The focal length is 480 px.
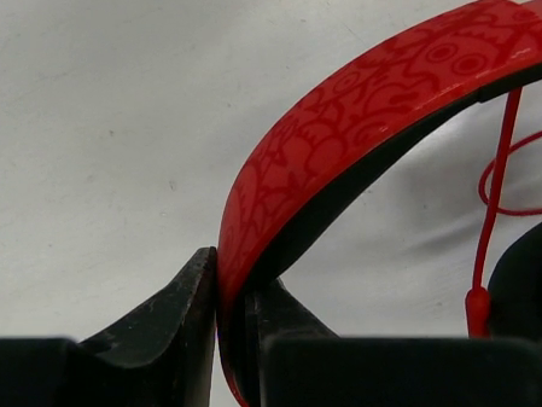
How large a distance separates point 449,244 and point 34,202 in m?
0.251

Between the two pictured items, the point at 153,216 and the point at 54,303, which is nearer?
the point at 153,216

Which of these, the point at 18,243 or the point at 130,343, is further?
the point at 18,243

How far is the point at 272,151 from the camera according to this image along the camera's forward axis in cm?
11.6

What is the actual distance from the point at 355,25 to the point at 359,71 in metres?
0.147

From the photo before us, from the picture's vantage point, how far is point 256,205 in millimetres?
111

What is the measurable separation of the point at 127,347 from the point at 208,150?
201 mm

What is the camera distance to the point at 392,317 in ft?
0.985

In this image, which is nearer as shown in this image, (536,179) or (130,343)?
(130,343)

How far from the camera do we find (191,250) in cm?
29.1

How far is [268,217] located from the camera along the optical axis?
0.350ft

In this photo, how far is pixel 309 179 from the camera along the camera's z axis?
10.2 centimetres

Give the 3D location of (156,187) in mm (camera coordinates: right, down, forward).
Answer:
(-68, -9, 277)

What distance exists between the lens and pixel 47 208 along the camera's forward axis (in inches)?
11.25

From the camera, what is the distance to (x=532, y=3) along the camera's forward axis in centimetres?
10.2

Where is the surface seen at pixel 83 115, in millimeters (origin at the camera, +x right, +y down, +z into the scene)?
(-106, -50, 263)

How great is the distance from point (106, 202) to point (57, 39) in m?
0.095
